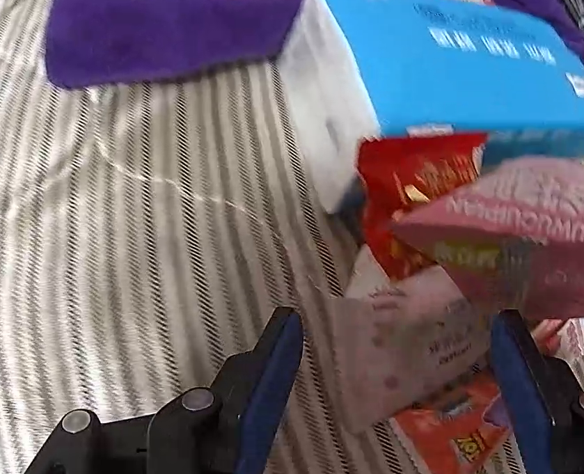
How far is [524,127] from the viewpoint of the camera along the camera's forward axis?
0.479 ft

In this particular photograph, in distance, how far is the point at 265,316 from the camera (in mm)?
149

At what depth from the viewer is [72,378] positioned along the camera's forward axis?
0.412ft

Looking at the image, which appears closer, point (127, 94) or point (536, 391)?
point (536, 391)

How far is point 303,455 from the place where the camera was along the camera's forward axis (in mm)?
130

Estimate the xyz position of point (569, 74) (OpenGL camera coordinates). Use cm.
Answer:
(13.2, 8.0, -16.6)

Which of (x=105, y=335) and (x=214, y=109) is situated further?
(x=214, y=109)

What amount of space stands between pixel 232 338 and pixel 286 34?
0.448ft

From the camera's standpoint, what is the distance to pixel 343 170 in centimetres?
15.2

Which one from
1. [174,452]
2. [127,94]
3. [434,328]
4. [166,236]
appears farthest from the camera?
[127,94]

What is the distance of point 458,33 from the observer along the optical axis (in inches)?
6.02

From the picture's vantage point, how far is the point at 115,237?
15.1 cm

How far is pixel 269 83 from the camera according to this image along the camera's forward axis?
0.655ft

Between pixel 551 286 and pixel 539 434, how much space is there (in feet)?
0.146

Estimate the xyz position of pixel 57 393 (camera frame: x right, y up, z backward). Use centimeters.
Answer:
(-8.2, -5.2, -12.2)

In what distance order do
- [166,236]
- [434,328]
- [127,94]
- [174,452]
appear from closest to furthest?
[174,452], [434,328], [166,236], [127,94]

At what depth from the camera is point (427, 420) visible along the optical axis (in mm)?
134

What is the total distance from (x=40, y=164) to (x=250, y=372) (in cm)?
13.0

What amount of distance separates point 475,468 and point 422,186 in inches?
4.07

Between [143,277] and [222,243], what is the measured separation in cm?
3.2

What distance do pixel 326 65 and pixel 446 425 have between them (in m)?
0.138

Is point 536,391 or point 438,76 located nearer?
point 536,391

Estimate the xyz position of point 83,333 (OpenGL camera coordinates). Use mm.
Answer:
(-74, -33, -133)
